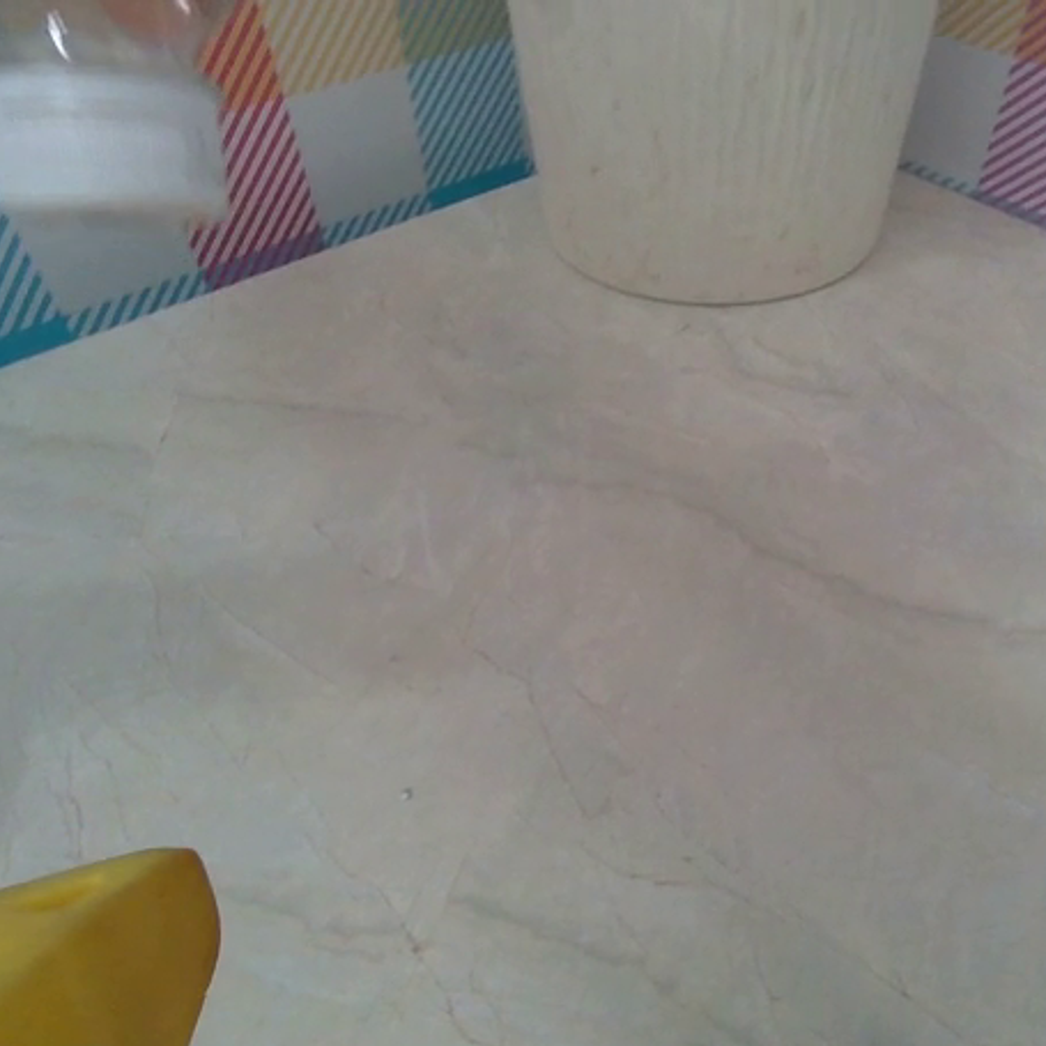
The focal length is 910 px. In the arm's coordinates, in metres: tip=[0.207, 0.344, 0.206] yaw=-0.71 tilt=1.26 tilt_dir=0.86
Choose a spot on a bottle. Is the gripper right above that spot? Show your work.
Bottle: pixel (93, 104)
Going straight down, the gripper lands: below the picture
Error right in the picture: about -0.140 m
Error up in the picture: about 0.195 m
Picture right, in the arm's axes = (cos(yaw), sin(yaw)) = (cos(-0.71), sin(-0.71)) = (0.758, -0.652)
Picture up, in the arm's axes = (-sin(yaw), cos(yaw)) = (0.652, 0.758)
Move = error right * picture right + error up * picture up = -0.140 * (0.758, -0.652) + 0.195 * (0.652, 0.758) = (0.021, 0.239) m
New position = tip + move = (0.207, 0.344) + (0.021, 0.239) = (0.228, 0.583) m
Length of the move = sqrt(0.021^2 + 0.239^2) = 0.240 m
Lined up (within 0.02 m)? 0.240 >= 0.02, so no
